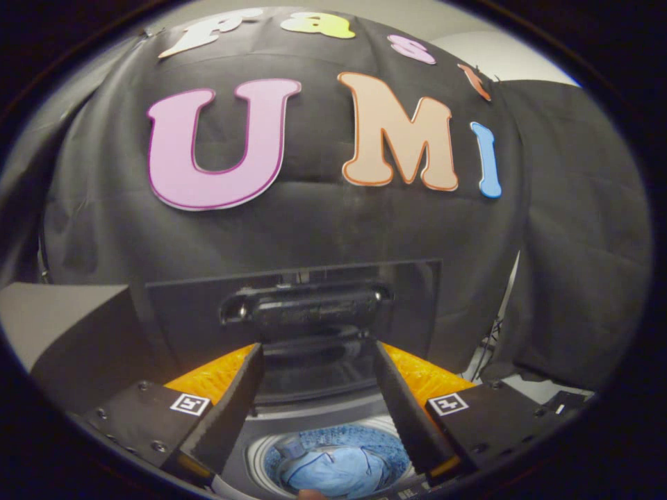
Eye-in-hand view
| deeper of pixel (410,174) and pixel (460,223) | pixel (460,223) |
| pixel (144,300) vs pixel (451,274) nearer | pixel (144,300) |
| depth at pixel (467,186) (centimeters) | 51.6 |
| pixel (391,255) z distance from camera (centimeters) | 50.0 |
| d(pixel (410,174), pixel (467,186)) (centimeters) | 20.0 |
